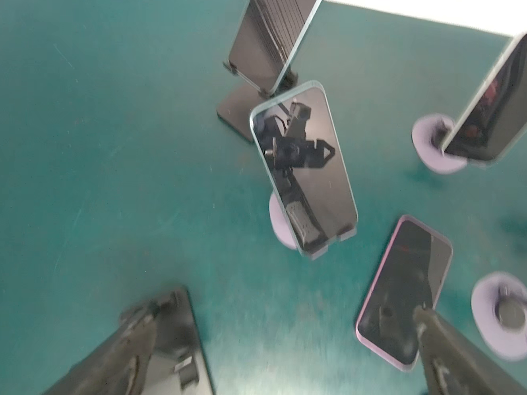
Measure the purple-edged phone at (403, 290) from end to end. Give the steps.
True span ≈ 15.2 cm
Edges: (381, 356), (426, 226)
Span in pixels = sqrt((426 - 381)^2 + (356 - 226)^2) = 138 px
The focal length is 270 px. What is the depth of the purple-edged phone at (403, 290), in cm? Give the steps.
Depth = focal length * true span / span in pixels = 270 * 15.2 / 138 = 29.7 cm
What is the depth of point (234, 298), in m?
0.30
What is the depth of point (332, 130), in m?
0.24
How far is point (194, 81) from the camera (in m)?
0.39
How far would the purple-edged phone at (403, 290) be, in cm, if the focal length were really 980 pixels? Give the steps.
Depth = focal length * true span / span in pixels = 980 * 15.2 / 138 = 107.9 cm
